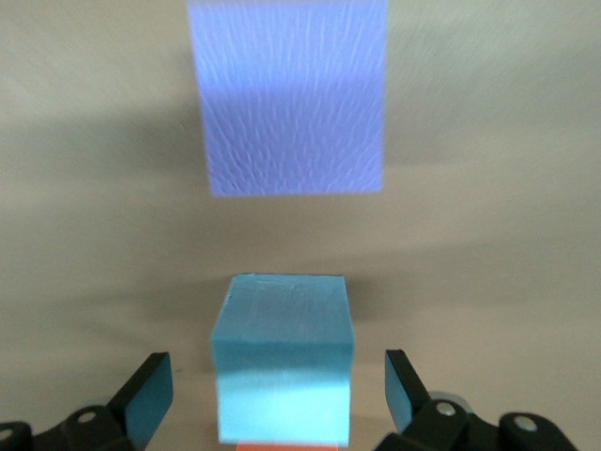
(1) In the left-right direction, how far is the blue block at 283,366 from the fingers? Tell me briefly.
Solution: Around 3 mm right.
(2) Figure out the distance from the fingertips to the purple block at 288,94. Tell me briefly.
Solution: 114 mm in a straight line.
